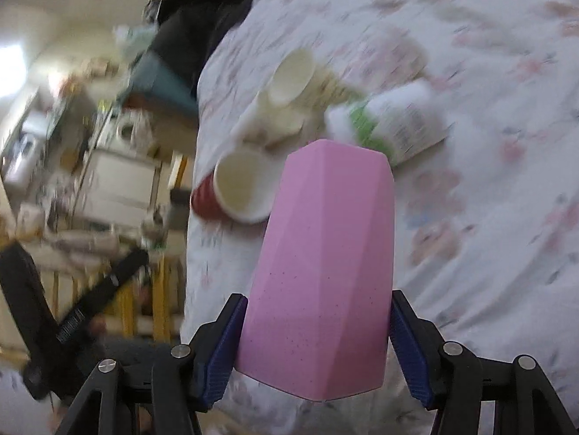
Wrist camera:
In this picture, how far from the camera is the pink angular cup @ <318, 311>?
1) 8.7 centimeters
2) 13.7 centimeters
1) 8.7 centimeters
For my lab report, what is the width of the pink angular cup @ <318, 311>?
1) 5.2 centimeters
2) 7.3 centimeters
1) 5.2 centimeters
